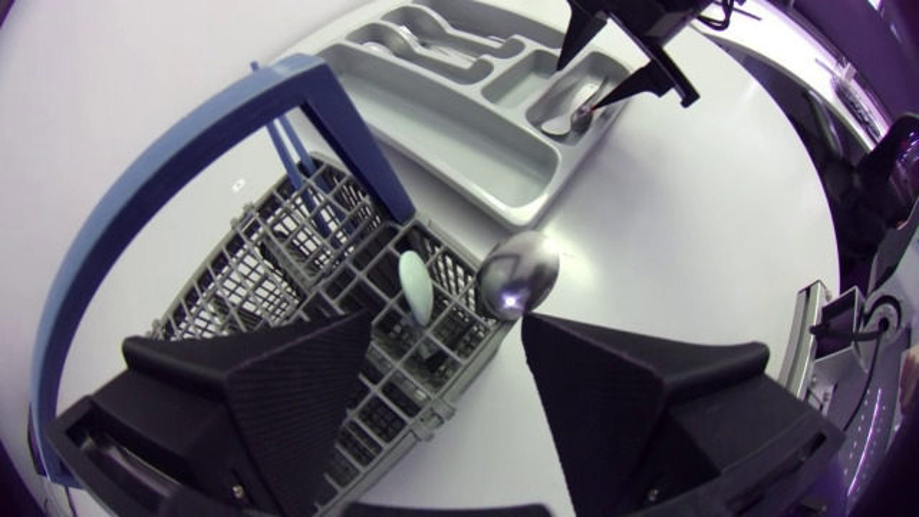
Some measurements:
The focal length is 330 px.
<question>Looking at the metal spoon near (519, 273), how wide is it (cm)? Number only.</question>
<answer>3.3</answer>
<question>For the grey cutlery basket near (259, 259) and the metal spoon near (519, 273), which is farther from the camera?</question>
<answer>grey cutlery basket</answer>
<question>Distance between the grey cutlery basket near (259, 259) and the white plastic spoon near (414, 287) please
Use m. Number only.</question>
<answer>0.094</answer>
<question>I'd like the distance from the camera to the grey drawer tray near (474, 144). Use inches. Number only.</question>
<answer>12.6</answer>
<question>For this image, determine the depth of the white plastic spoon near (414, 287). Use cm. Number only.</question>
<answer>10.2</answer>
